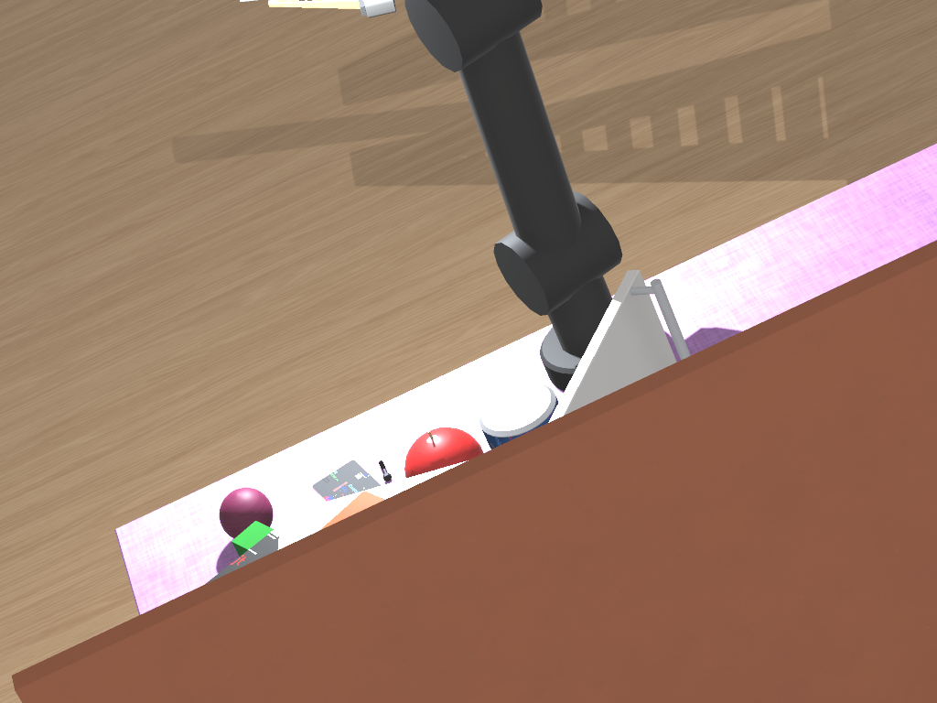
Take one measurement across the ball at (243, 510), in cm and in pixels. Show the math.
Actual size ~ 5.5 cm
Edges: (220, 518), (270, 502)
Size in pixels = sqrt((270 - 220)**2 + (518 - 502)**2) = 52 px
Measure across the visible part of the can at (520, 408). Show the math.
Actual size ~ 8.4 cm
Edges: (481, 427), (554, 393)
Size in pixels = sqrt((554 - 481)**2 + (427 - 393)**2) = 81 px
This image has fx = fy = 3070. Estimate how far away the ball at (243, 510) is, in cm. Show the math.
Distance from the camera = focal length * actual size / size in pixels = 3070 * 5.5 / 52 = 324.7 cm
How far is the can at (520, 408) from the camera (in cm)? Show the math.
Distance from the camera = focal length * actual size / size in pixels = 3070 * 8.4 / 81 = 318.4 cm
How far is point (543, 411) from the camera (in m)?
3.17
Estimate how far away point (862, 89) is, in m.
5.27
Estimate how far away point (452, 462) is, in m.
3.11
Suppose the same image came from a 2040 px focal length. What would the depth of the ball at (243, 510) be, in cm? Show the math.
Distance from the camera = focal length * actual size / size in pixels = 2040 * 5.5 / 52 = 215.8 cm
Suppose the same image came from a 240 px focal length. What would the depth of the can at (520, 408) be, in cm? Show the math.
Distance from the camera = focal length * actual size / size in pixels = 240 * 8.4 / 81 = 24.9 cm
